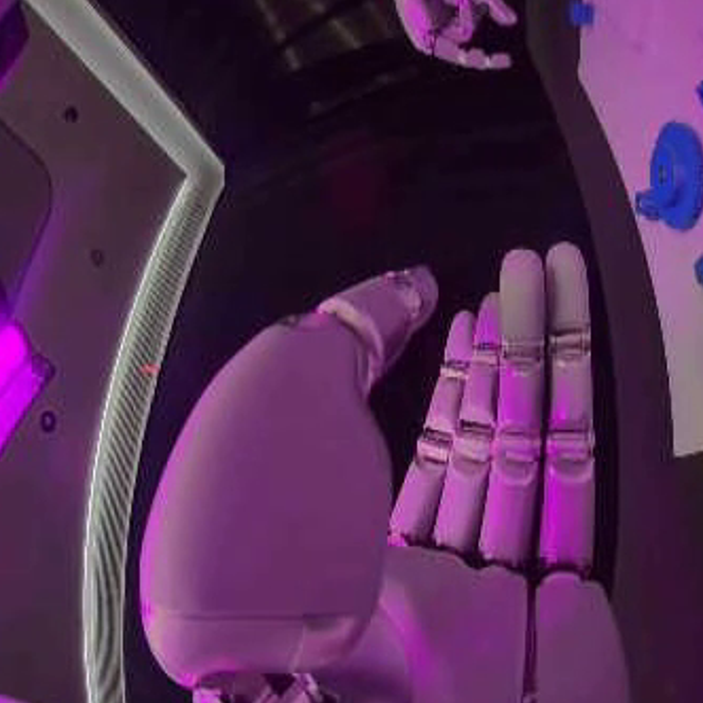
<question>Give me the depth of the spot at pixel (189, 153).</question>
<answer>1.73 m</answer>
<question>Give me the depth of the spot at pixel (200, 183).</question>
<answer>1.76 m</answer>
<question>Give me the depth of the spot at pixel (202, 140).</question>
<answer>1.79 m</answer>
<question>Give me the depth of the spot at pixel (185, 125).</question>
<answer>1.69 m</answer>
